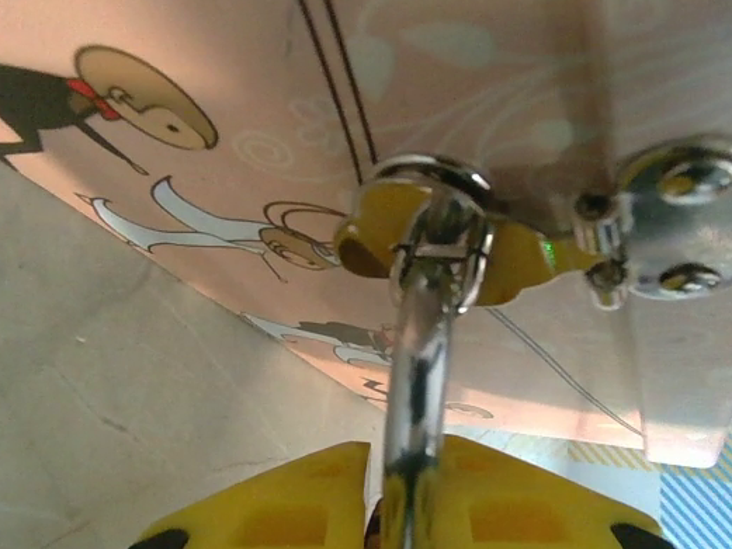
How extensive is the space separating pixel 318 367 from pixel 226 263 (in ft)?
0.176

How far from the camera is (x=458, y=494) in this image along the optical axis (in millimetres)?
70

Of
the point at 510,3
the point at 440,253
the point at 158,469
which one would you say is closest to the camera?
the point at 510,3

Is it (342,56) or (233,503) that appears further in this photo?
(233,503)

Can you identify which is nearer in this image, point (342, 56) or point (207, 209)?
point (342, 56)

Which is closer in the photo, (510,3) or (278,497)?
(510,3)

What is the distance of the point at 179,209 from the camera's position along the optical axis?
71mm

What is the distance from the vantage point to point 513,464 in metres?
0.079

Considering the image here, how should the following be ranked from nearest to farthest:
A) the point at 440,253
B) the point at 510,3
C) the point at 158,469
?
1. the point at 510,3
2. the point at 440,253
3. the point at 158,469

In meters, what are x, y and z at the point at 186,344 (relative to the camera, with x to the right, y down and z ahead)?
(-0.031, 0.012, 0.097)

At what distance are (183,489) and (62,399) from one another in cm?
3.0

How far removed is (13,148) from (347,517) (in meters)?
0.059

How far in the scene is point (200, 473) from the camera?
0.101 metres

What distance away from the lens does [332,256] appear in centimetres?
7.4

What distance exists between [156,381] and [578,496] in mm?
66

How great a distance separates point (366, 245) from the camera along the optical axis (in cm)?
6.3

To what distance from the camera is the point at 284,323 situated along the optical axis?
0.351 feet

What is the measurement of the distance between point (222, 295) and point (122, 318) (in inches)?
0.72

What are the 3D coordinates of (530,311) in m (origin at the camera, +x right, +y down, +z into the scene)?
(0.022, 0.005, 0.074)

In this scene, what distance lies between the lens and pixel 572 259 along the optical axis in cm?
5.9

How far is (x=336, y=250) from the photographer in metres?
0.067

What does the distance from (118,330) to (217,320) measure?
0.82 inches

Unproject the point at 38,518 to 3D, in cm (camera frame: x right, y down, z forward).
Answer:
(-4.3, 3.2, 7.5)
